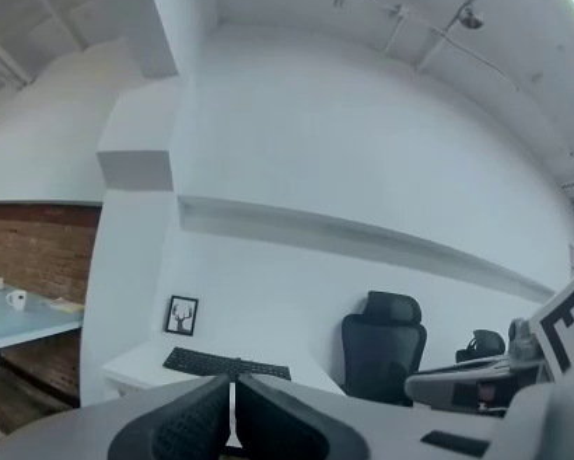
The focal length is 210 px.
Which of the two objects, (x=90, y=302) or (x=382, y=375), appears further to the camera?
(x=382, y=375)

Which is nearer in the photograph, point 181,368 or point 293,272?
point 181,368

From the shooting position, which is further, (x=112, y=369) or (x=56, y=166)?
(x=56, y=166)

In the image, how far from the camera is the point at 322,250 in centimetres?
120.0

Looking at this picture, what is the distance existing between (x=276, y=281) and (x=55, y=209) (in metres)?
1.585

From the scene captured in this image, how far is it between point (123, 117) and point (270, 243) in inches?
40.23

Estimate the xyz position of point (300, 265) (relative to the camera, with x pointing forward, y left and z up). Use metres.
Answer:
(1.152, -0.075, -0.191)

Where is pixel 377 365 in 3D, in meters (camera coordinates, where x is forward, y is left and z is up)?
(0.965, -0.506, -0.671)

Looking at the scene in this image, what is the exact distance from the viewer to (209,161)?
3.371 ft

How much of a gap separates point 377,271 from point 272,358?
785mm

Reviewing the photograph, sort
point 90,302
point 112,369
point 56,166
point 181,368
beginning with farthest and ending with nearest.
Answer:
point 56,166, point 90,302, point 181,368, point 112,369

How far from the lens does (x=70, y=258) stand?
2.889 ft

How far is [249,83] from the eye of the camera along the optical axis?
47.76 inches

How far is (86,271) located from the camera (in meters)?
0.890

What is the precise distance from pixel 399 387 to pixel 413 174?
3.968ft

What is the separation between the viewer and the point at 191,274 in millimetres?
1018

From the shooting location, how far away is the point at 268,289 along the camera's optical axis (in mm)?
1084

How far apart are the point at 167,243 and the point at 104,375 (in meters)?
0.647

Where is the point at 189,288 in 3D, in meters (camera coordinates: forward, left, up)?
(0.997, 0.506, -0.300)

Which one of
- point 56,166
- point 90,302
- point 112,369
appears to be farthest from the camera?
point 56,166

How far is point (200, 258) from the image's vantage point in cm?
105.1

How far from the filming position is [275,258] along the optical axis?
1.134 metres

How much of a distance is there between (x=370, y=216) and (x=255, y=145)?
0.698 metres
